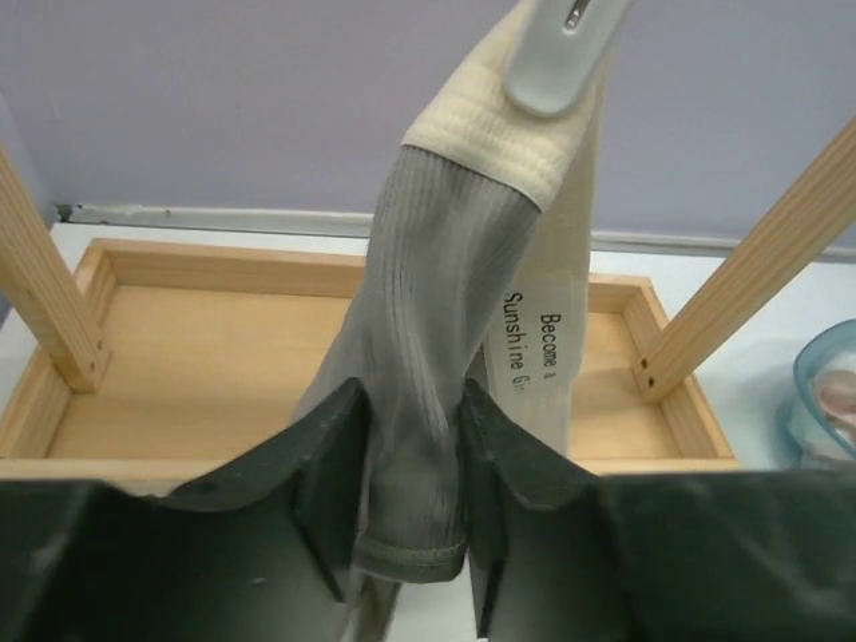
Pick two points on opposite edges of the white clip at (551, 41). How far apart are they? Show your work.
Real size ≈ 1.6 cm
Opposite edges: (526, 28), (596, 65)
Apparent size = sqrt((596 - 526)^2 + (65 - 28)^2) = 79 px
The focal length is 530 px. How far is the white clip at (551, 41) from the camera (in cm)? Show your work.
Depth = focal length * real size / apparent size = 530 * 1.6 / 79 = 10.7 cm
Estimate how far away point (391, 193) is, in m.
0.113
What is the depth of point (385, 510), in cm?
12.2
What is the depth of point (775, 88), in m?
0.589
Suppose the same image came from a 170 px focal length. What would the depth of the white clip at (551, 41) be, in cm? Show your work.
Depth = focal length * real size / apparent size = 170 * 1.6 / 79 = 3.4 cm
